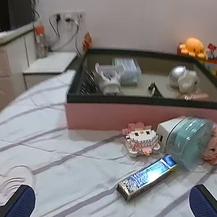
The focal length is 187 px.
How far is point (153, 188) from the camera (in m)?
0.20
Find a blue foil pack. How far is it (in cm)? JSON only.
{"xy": [147, 176], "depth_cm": 20.4}
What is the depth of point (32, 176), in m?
0.21
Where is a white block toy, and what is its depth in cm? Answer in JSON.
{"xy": [142, 142], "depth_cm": 23.5}
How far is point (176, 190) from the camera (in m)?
0.20
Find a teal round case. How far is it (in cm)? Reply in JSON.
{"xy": [189, 142], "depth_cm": 20.6}
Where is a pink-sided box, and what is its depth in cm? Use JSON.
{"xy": [145, 116], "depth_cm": 26.4}
